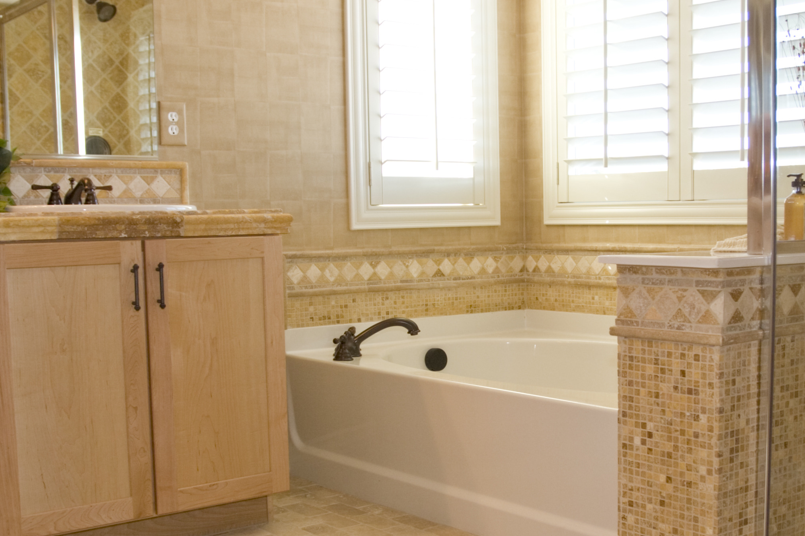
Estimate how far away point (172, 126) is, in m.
3.322
